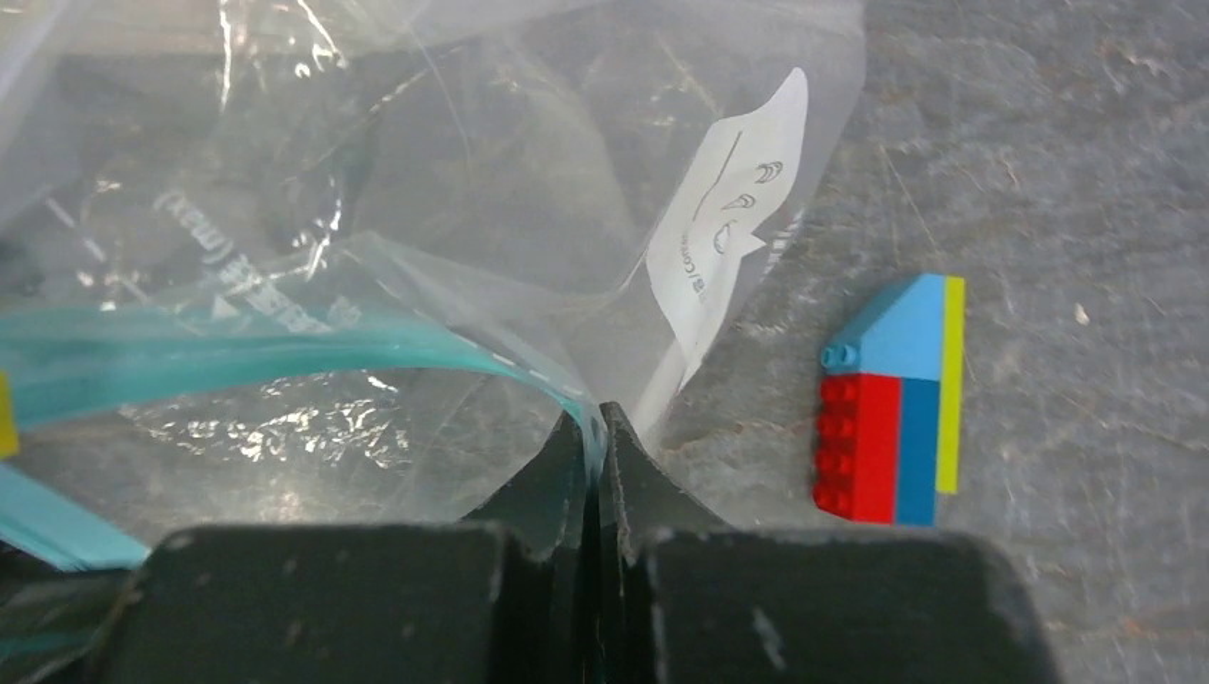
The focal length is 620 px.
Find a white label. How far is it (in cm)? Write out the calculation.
Location: (740, 177)
Edges: (676, 194), (751, 234)
Span in the image = √((751 − 676)² + (234 − 194)²) = 85 px
Real span ≈ 4.1 cm
Depth = focal length × real span / span in the image = 620 × 4.1 / 85 = 29.9 cm
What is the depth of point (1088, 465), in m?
0.309
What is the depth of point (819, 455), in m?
0.286
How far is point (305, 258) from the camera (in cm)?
27.1
